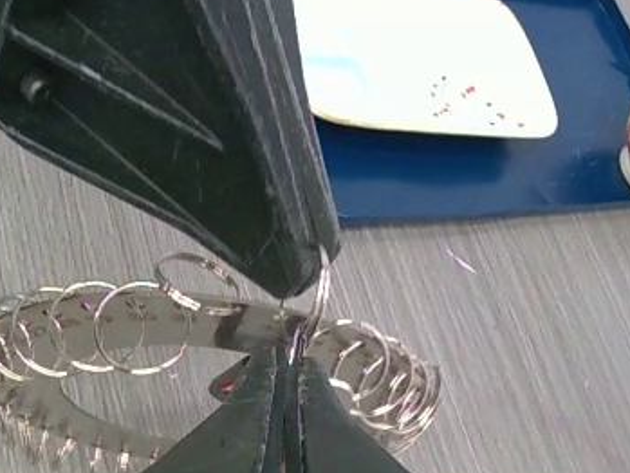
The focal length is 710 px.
**What's the depth of point (300,259) in this frame?
A. 11.5 inches B. 6.0 inches**
B.

**Could you work out the distance between point (592,64) and point (300,259)?
A. 122.8 inches B. 20.7 inches C. 37.5 inches D. 67.9 inches**
B.

**Which one is deeper in the image, point (533,385) or point (470,6)?
A. point (470,6) B. point (533,385)**
A.

**what is distance between point (533,385) and point (470,6)
A. 11.0 inches B. 1.4 inches C. 2.8 inches D. 5.5 inches**
A.

**I'd like to know how much farther point (592,64) is than point (378,62) from where the camera is.
A. 4.6 inches B. 0.4 inches C. 1.0 inches D. 2.1 inches**
A.

**Determine the distance from point (378,62) to point (518,85).
A. 2.7 inches B. 4.4 inches C. 1.7 inches**
B.

